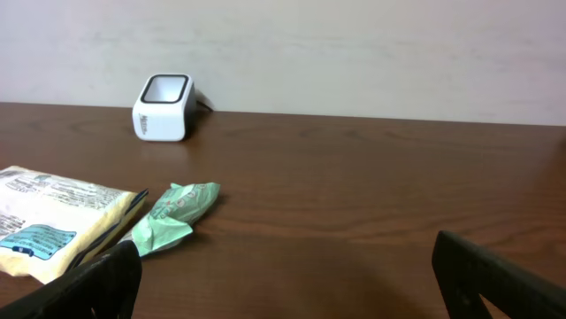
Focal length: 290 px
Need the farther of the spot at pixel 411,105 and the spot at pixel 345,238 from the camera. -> The spot at pixel 411,105 is the more distant one.
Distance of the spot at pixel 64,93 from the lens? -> It's 24.3 in away.
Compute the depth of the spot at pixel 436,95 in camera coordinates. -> Approximately 21.6 in.
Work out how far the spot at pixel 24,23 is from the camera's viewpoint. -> The camera is 21.4 in from the spot at pixel 24,23.
